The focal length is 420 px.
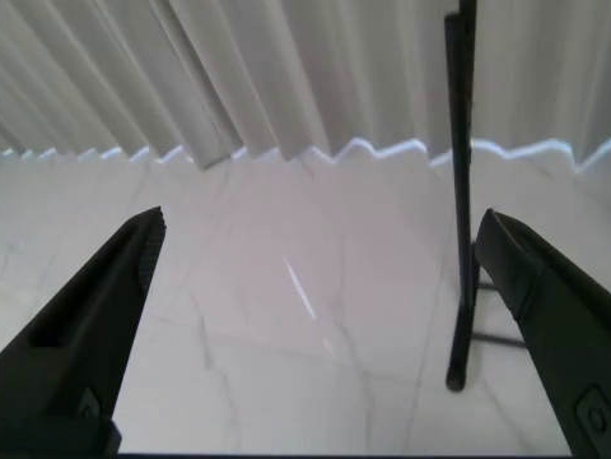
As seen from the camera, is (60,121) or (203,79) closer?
(203,79)

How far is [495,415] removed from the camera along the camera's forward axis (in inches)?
34.94

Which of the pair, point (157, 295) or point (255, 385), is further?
point (157, 295)

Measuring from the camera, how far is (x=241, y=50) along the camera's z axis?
1.311 metres

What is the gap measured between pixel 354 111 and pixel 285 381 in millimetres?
935

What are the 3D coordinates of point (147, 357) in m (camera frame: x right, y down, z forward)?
(-0.484, 0.392, 1.239)

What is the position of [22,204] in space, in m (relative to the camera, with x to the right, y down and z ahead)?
(-1.429, -0.126, 2.014)

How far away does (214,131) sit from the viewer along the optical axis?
1685 mm

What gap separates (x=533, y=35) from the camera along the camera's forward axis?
1075 millimetres

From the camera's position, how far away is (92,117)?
1.907 meters

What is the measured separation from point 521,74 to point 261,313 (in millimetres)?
997

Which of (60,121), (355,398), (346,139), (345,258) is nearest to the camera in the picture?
(355,398)

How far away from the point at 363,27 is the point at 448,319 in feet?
2.784

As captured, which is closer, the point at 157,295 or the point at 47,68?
the point at 157,295

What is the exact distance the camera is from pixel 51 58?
65.37 inches

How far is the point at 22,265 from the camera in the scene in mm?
1722

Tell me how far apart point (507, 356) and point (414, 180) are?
24.98 inches

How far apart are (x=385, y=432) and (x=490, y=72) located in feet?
3.304

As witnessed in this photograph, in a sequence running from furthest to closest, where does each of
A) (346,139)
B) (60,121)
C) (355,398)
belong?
(60,121)
(346,139)
(355,398)

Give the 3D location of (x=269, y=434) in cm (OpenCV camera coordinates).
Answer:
(-8.8, 49.8, 99.7)

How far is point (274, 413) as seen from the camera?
1026 millimetres

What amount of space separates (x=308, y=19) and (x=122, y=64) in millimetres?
827

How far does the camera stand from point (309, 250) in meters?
1.328
